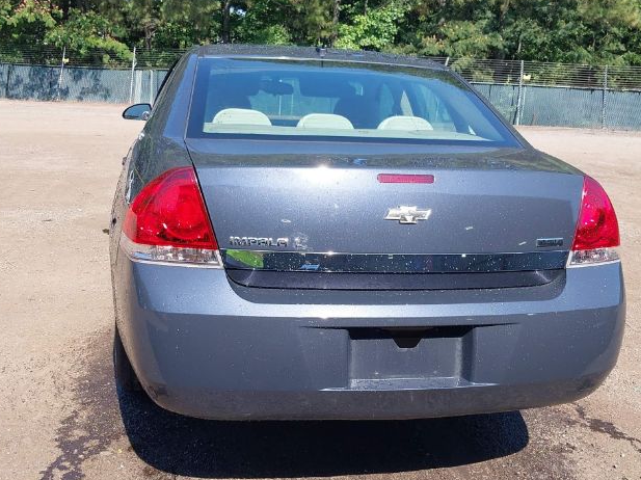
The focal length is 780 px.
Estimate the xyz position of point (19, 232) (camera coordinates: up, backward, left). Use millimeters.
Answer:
(69, -6901, 2681)

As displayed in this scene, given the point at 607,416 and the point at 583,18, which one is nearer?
the point at 607,416

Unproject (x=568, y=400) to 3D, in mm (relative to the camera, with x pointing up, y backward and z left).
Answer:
(-586, -2859, -906)

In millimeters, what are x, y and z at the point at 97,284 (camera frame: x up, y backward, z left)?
(-308, -5408, 1556)

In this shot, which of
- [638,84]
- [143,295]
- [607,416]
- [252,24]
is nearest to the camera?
[143,295]

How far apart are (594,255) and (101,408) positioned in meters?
2.20

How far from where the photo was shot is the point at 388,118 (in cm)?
353

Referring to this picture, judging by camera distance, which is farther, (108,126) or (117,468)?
(108,126)

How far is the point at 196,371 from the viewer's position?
252 cm

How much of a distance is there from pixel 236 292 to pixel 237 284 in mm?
30

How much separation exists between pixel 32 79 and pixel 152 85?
5.45m

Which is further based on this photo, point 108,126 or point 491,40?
point 491,40

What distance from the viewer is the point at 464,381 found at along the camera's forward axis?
2.62 metres

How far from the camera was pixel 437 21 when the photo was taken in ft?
129

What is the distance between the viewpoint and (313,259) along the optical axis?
8.28 feet

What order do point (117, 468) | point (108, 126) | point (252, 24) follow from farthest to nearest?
point (252, 24)
point (108, 126)
point (117, 468)

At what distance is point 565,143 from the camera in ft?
72.5

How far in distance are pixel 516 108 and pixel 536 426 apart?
3127 cm

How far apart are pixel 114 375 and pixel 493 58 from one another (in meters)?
38.2

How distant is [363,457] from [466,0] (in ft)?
125

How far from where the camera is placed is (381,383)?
2.57 metres

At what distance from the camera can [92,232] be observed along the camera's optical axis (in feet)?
23.2

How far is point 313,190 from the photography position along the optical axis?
2522mm
